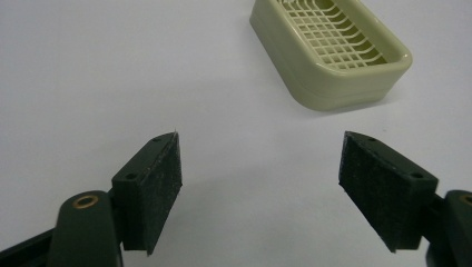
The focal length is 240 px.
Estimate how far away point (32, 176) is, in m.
0.122
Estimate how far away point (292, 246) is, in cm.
12.0
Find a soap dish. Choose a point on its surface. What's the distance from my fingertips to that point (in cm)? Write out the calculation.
Where the fingertips would meet: at (256, 149), depth ≈ 11.4 cm
Soap dish: at (341, 59), depth ≈ 18.2 cm
Forward = object depth − fingertip depth = 18.2 − 11.4 = 6.8 cm
Right of the fingertips ≈ 7.0 cm
Down from the fingertips ≈ -6.4 cm
Straight-line distance = √(forward² + right² + down²) = √(6.8² + 7.0² + (-6.4)²) = 11.7 cm
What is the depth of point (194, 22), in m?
0.207
